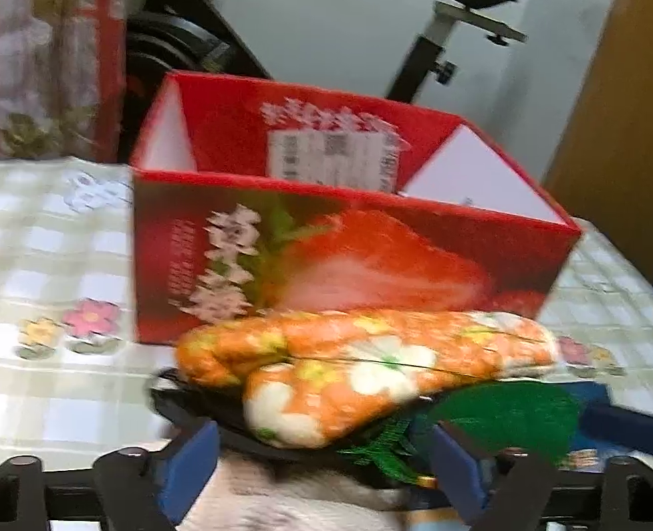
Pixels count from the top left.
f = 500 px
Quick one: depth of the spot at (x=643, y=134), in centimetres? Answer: around 69.4 centimetres
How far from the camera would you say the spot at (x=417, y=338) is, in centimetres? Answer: around 24.1 centimetres
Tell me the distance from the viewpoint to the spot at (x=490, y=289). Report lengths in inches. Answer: around 13.5 inches
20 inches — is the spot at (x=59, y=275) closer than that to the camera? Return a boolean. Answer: true
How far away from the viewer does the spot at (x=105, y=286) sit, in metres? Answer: around 0.362 metres
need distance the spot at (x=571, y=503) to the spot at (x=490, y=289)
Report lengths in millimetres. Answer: around 271 millimetres
